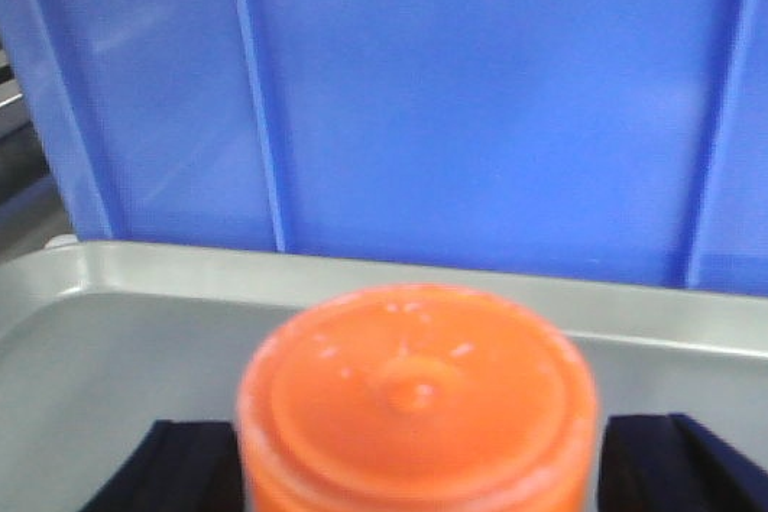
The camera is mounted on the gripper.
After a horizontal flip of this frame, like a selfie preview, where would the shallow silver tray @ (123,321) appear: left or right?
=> right
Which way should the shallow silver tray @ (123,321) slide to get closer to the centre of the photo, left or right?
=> right
